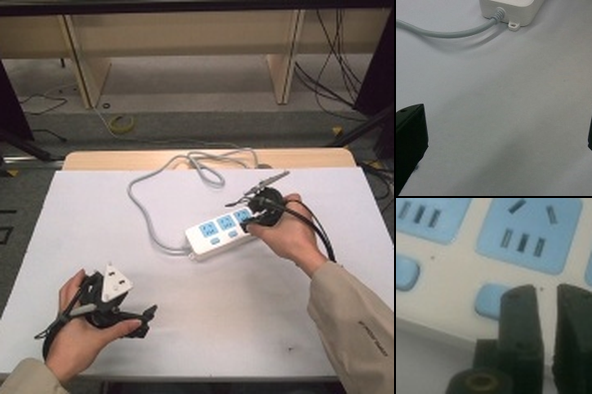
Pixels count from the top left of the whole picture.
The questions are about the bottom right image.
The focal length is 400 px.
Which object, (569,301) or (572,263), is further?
(572,263)

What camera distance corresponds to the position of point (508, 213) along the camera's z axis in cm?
15.2

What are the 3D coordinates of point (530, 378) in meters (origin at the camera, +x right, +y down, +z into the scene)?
(0.007, 0.016, 0.075)

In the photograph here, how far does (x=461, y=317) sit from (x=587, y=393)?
0.241 ft

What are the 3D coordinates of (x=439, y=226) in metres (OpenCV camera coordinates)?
(-0.021, -0.027, 0.153)

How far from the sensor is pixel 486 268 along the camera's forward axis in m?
0.146

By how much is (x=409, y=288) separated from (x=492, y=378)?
3.22 inches

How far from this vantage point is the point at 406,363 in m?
0.167

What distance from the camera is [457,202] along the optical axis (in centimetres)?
15.5

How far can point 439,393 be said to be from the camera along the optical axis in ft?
0.533

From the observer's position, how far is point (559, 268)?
0.144 m

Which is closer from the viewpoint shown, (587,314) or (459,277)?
(587,314)

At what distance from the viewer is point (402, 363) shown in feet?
0.549

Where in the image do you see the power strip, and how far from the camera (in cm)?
(508, 259), 14.6 cm

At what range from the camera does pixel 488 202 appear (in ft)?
0.507

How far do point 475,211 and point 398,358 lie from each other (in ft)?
0.225

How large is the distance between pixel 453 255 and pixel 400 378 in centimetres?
5.7
